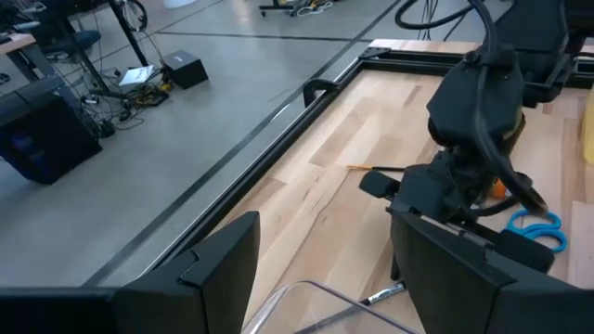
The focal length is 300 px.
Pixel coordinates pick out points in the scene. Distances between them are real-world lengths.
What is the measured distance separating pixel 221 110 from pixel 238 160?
0.739 m

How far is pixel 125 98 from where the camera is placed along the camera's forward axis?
9.182 ft

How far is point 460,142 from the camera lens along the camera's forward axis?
0.779 ft

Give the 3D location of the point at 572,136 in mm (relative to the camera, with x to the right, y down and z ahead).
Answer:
(401, -49, 438)

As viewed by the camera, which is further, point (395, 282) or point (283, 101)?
point (283, 101)

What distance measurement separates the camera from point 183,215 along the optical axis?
1.718m

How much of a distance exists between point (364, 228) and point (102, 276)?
1.618 metres

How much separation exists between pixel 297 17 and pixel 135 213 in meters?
3.306

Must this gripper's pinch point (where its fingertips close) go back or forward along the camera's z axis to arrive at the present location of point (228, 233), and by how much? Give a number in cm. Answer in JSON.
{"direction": "back", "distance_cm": 2.4}

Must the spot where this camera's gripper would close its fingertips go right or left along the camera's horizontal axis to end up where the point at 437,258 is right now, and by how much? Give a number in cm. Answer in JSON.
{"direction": "right", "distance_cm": 2.6}

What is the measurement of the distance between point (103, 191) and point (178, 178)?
1.796 feet

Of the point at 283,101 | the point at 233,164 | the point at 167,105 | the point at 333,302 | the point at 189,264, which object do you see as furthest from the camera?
the point at 167,105

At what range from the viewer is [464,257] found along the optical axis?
7.0 centimetres

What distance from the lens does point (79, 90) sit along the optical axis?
286.0cm

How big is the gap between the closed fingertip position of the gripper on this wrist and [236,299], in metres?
0.043

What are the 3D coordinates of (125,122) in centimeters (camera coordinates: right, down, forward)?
(-158.5, -43.6, 272.1)

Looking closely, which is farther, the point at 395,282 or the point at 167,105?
the point at 167,105

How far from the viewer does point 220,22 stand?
436.2 cm

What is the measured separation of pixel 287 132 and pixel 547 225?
0.401 meters

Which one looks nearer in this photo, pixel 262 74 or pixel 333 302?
pixel 333 302

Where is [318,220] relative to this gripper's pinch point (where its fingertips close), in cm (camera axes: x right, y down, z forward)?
(1.6, 5.1, 31.0)

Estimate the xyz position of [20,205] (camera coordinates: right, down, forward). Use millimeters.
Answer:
(-1959, 250, 2090)

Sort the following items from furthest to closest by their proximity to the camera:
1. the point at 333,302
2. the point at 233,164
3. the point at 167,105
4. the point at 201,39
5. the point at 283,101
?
the point at 201,39 → the point at 167,105 → the point at 283,101 → the point at 233,164 → the point at 333,302

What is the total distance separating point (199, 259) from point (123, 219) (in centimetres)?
202.2

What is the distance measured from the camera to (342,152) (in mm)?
513

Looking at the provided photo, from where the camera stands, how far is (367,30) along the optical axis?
3.202 meters

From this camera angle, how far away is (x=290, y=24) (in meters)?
3.816
